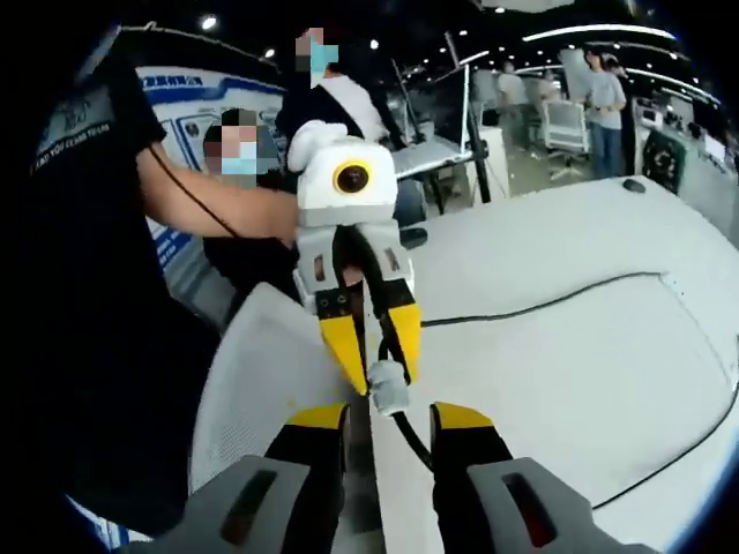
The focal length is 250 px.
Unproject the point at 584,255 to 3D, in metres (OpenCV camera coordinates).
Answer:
(0.394, -0.060, 0.347)

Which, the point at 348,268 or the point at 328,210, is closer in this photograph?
the point at 328,210

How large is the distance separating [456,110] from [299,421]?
68.9cm

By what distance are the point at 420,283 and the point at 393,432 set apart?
0.892 feet

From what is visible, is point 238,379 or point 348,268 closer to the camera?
point 348,268

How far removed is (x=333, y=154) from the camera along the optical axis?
0.139 m

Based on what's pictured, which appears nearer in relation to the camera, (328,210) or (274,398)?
(328,210)

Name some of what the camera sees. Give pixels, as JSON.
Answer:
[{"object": "thin black cable", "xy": [409, 436]}]

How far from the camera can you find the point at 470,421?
8.1 centimetres

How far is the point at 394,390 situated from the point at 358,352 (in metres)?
0.029

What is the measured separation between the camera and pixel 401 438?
25.5cm

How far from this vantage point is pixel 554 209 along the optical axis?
485mm

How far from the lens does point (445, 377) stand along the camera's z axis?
297 mm

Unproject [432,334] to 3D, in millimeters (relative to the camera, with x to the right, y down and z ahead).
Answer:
(79, 71, 359)

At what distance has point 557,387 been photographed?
0.726 ft

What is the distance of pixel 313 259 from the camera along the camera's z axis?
0.166m

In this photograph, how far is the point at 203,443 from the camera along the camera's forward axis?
0.549 feet

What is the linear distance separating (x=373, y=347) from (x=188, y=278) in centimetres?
140.5
